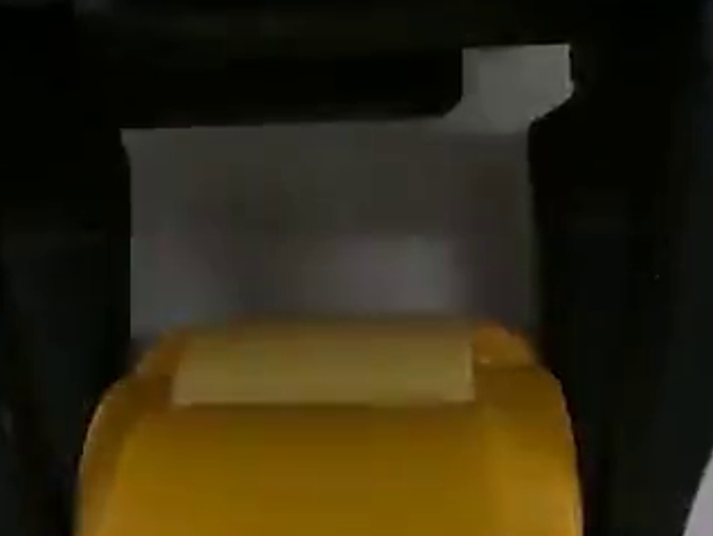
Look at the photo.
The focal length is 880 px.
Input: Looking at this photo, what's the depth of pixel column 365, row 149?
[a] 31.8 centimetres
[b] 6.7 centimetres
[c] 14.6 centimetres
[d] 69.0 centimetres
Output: [c] 14.6 centimetres
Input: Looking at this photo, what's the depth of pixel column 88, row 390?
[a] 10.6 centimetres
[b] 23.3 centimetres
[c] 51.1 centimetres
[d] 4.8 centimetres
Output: [a] 10.6 centimetres
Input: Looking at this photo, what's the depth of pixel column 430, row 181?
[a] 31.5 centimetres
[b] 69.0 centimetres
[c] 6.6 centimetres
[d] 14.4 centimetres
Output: [d] 14.4 centimetres
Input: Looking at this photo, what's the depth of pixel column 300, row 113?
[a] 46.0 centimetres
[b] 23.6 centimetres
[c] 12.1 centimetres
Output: [c] 12.1 centimetres
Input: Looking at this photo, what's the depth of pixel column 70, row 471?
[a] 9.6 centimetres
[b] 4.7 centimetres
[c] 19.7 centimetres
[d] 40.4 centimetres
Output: [a] 9.6 centimetres
